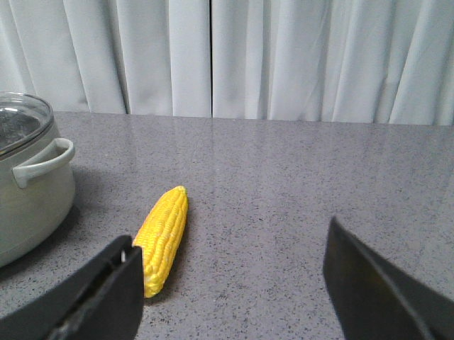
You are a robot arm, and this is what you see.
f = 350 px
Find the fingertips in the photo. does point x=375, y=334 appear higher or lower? lower
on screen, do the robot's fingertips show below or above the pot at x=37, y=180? below
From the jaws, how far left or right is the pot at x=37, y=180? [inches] left by 7.9
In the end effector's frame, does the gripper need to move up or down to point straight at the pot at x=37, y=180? down
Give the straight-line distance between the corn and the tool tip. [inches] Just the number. 10.6
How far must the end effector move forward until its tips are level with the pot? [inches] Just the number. 9.5
